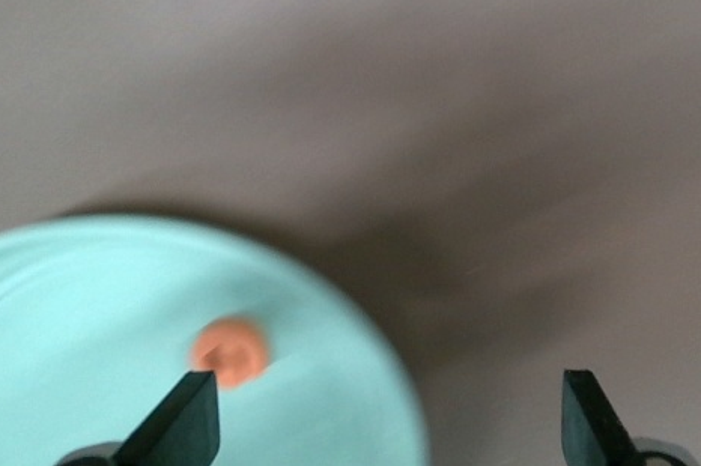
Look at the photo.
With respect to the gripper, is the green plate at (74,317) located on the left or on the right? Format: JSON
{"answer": "left"}

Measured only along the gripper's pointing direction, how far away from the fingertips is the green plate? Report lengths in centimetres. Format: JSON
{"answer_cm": 3.9}

